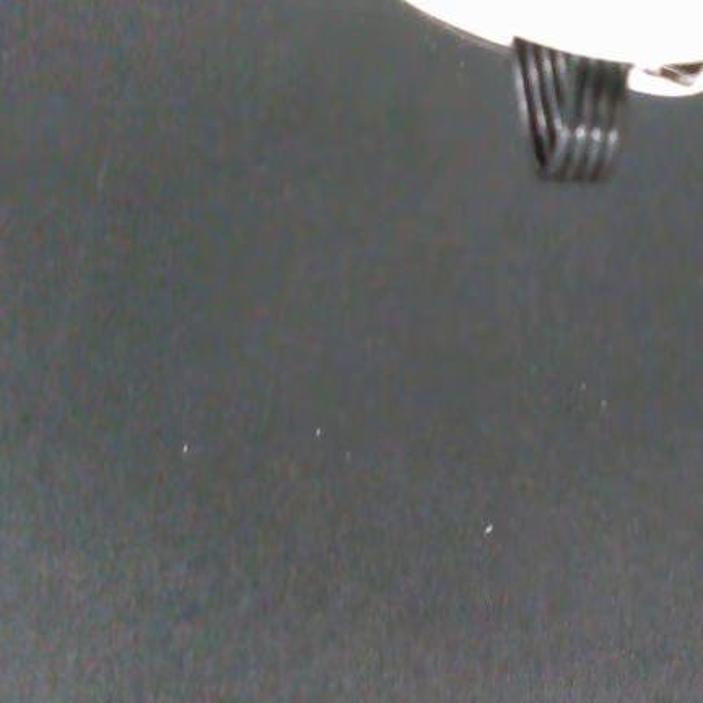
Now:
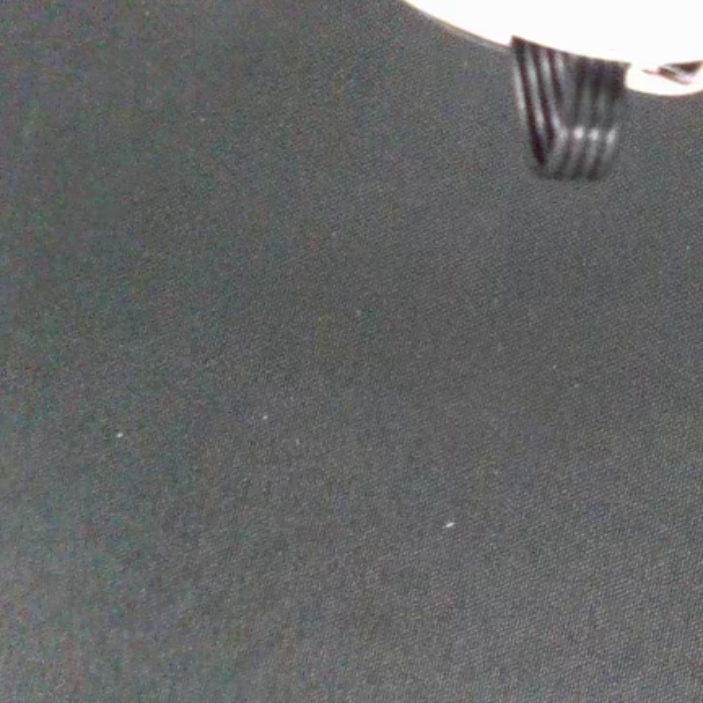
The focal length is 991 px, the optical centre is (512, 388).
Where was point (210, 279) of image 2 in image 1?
[270, 306]
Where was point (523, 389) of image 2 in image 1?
[555, 406]
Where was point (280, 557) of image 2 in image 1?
[333, 561]
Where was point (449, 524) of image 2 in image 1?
[489, 530]
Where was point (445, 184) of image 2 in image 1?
[483, 220]
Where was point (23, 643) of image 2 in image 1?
[94, 642]
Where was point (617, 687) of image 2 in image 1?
[646, 679]
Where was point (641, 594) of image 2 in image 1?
[666, 594]
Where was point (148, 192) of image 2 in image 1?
[214, 228]
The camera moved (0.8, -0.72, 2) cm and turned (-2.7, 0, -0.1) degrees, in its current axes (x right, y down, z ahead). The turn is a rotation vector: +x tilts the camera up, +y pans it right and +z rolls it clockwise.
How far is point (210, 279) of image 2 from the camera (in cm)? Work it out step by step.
Same point in image 1: (270, 306)
Lens distortion: small
Without the rotation = (270, 306) rotated by (2.7, 0, 0.1) degrees = (269, 258)
Shift in x = 269 − 210 = 59 px
Pixels from centre = 269 − 512 = -243 px
Depth = (focal length × move right − pixels from centre × move ahead) / shift = (991 × 0.8 − (-243) × 2) / 59 = (792.8 − (-486)) / 59 = 1278.8 / 59 = 21.7 cm
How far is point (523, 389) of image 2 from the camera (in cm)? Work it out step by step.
Same point in image 1: (555, 406)
Lens distortion: small
Without the rotation = (555, 406) rotated by (2.7, 0, 0.1) degrees = (555, 359)
Shift in x = 555 − 523 = 32 px
Pixels from centre = 555 − 512 = 43 px
Depth = (focal length × move right − pixels from centre × move ahead) / shift = (991 × 0.8 − 43 × 2) / 32 = (792.8 − 86) / 32 = 706.8 / 32 = 22.1 cm
